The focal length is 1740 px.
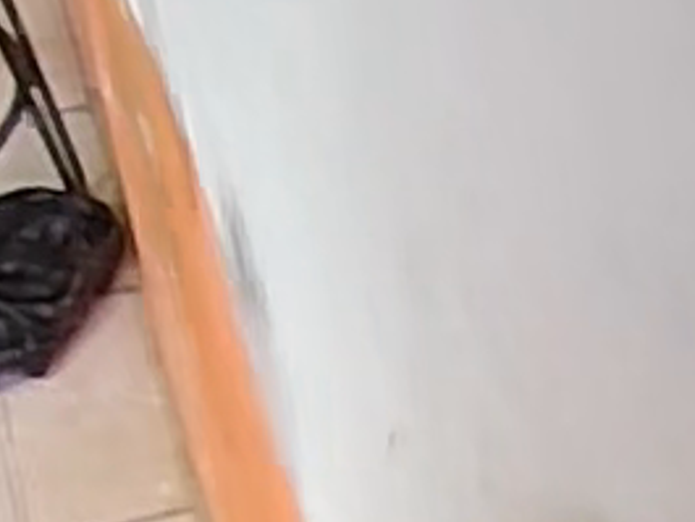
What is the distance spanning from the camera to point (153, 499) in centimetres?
174.1

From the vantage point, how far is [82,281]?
1924mm

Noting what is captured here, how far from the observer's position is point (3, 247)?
1903 mm

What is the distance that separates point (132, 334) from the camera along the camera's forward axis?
185.3cm

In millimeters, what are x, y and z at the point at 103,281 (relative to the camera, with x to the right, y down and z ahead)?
(-271, 23, 1927)

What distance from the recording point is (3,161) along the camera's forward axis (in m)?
1.916

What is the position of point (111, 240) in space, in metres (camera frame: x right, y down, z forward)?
(-0.264, -0.024, 1.943)

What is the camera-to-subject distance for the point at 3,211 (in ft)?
6.254

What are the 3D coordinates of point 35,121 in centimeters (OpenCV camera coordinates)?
(-35.0, -15.6, 194.1)

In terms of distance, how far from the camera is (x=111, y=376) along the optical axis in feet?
6.041

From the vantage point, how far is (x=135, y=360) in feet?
6.088

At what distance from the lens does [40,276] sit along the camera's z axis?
6.256 ft
